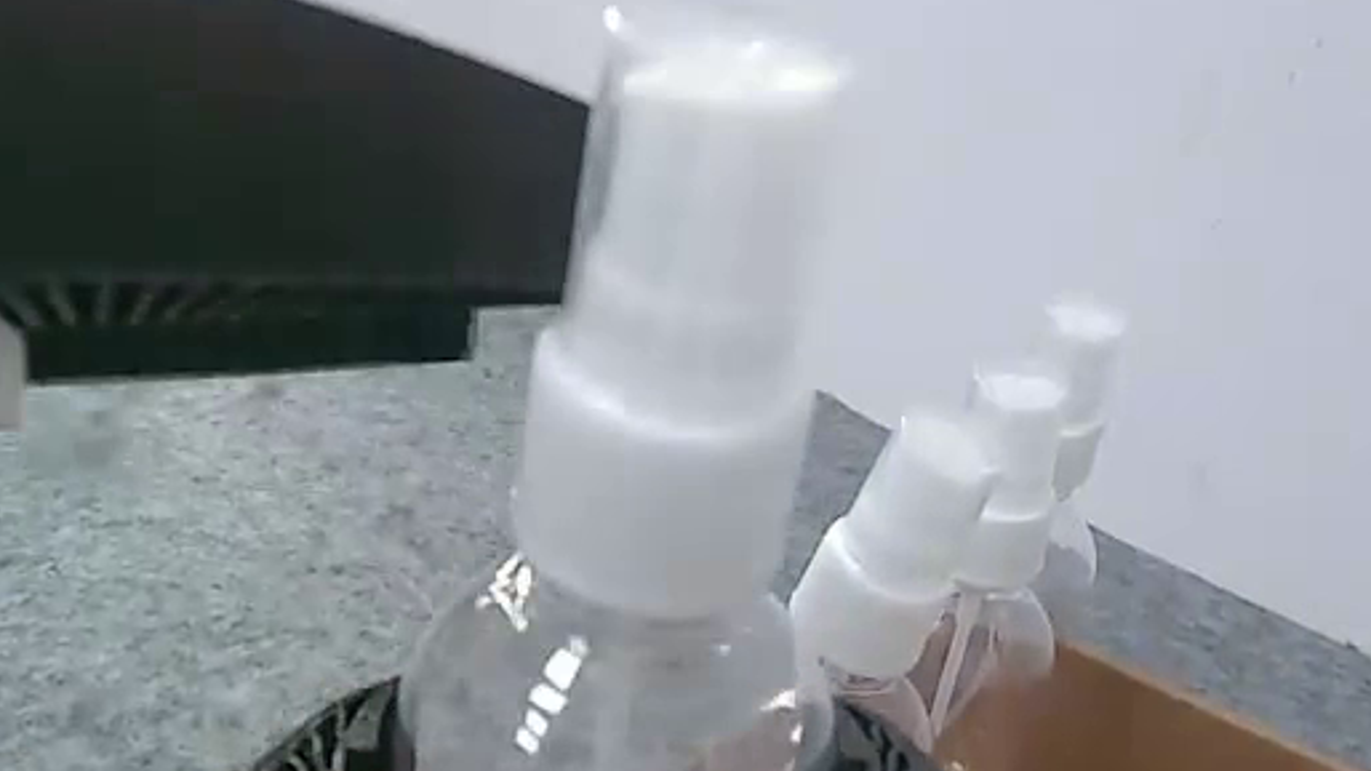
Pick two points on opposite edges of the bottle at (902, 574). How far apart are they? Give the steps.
Physical size: about 2.2 cm
Endpoints: (815, 554), (953, 587)
Size in the image = sqrt((953 - 815)^2 + (587 - 554)^2) = 142 px
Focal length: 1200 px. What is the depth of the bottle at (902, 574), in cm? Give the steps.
Distance from the camera = focal length * physical size / size in the image = 1200 * 2.2 / 142 = 18.6 cm
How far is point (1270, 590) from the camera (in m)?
0.43
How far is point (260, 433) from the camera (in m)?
0.42
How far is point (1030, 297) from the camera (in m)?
0.46
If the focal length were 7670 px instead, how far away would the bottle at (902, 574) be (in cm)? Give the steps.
Distance from the camera = focal length * physical size / size in the image = 7670 * 2.2 / 142 = 118.8 cm
